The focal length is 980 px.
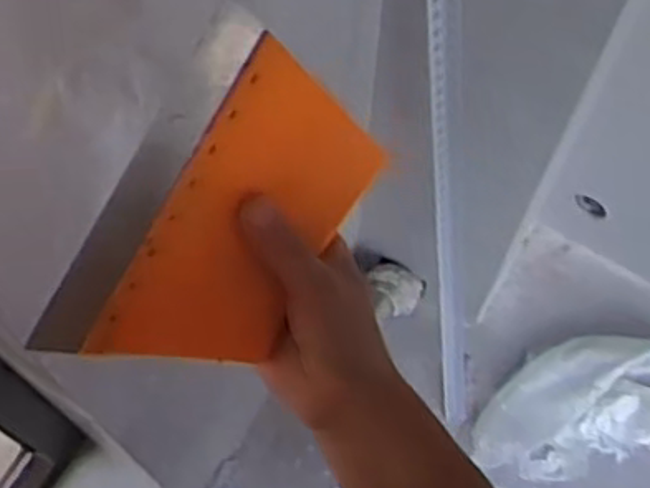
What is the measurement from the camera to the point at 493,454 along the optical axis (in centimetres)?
149.4

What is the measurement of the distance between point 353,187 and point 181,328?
0.351 ft

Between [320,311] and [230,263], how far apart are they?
51mm

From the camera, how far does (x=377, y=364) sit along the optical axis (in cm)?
49.9

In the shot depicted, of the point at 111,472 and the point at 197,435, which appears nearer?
the point at 111,472

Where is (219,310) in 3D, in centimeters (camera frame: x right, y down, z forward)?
(-5.0, 3.1, 46.2)

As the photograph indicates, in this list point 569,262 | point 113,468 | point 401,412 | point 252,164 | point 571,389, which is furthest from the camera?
point 569,262

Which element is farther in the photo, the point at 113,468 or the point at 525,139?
the point at 113,468

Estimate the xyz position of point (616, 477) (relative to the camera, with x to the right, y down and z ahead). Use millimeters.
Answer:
(432, 346, 1493)

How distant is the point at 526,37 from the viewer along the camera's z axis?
89.6cm

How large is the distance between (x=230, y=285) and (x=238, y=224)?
0.030 m

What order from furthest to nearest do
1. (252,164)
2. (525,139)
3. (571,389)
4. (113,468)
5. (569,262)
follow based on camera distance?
(569,262) > (571,389) > (113,468) > (525,139) > (252,164)

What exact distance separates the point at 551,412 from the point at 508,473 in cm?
11.3

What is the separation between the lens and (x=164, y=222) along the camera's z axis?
437 millimetres

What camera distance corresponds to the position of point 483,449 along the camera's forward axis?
1.498m

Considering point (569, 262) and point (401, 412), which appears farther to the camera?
point (569, 262)

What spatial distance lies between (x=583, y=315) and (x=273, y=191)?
54.23 inches

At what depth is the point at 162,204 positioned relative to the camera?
1.419 feet

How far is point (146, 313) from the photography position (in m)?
0.449

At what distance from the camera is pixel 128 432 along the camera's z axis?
1457mm

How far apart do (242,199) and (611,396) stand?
3.827 feet

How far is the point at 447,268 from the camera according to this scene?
117.2 centimetres

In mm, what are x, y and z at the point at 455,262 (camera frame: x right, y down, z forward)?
(151, 21, 1147)
